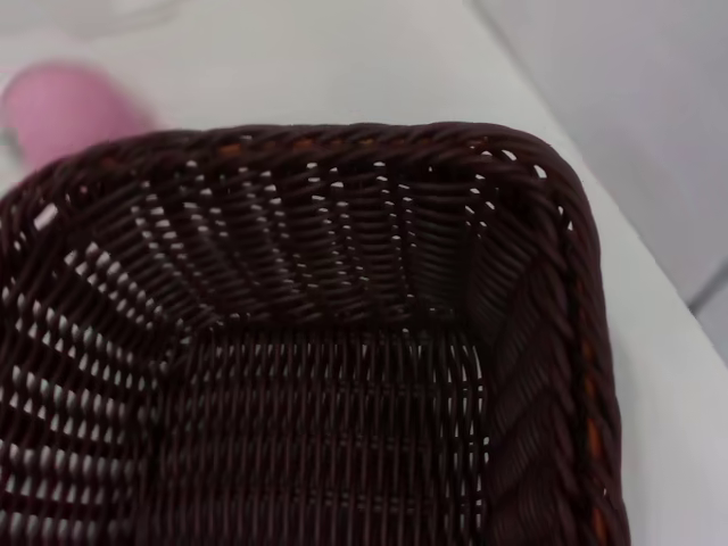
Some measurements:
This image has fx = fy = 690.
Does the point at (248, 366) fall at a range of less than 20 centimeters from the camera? No.
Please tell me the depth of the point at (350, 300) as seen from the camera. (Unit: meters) ~0.338 meters.
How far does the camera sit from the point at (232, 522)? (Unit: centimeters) ~30.3 centimeters.
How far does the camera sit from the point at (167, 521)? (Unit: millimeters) ~305 millimeters.
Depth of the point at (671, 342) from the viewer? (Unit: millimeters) ~340 millimeters.
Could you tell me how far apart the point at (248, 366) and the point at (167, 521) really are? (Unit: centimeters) ~7.8 centimeters.
